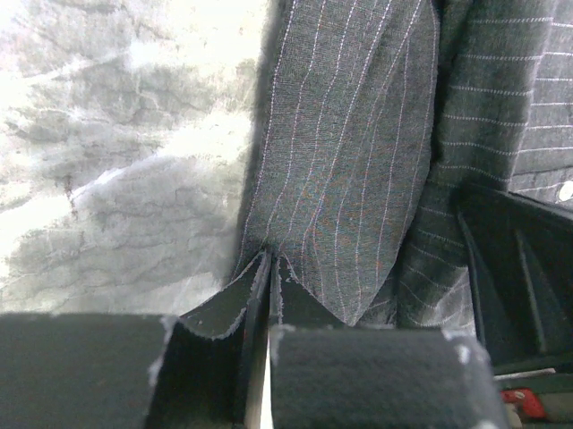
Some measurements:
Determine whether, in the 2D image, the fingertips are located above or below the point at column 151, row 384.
The fingertips appear above the point at column 151, row 384 in the 2D image.
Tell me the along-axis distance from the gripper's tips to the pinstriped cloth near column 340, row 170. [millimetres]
Approx. 26 mm.
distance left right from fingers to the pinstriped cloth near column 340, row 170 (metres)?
Looks like 0.028 m to the right.
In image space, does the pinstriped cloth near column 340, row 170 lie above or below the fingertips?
In the photo, the pinstriped cloth near column 340, row 170 is above the fingertips.
